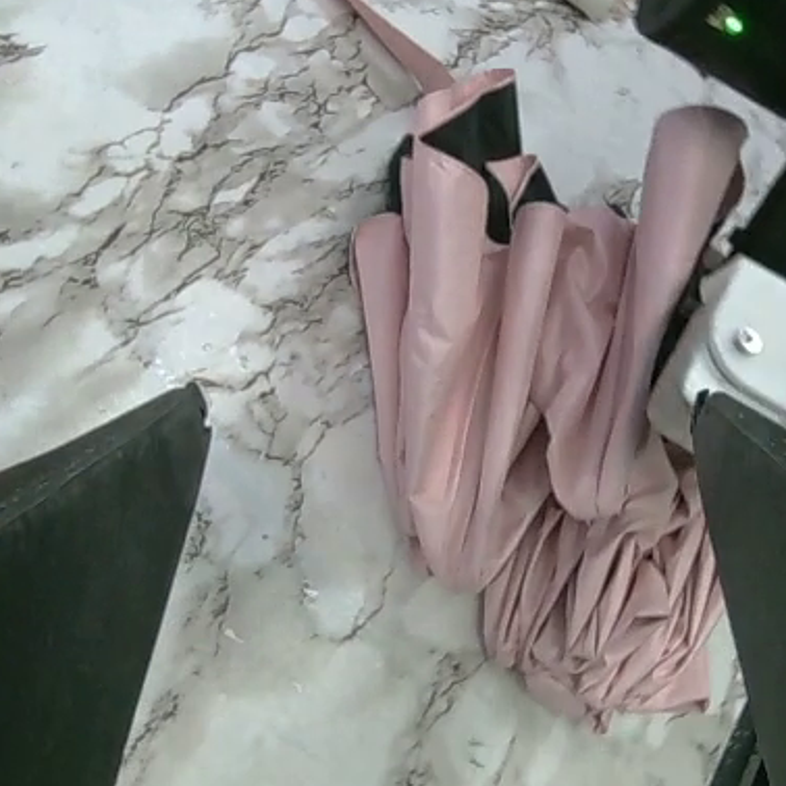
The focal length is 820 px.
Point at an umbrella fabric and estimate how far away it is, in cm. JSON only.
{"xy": [514, 306], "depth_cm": 26.6}
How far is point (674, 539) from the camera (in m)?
0.280
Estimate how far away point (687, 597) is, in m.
0.280
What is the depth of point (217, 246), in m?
0.295
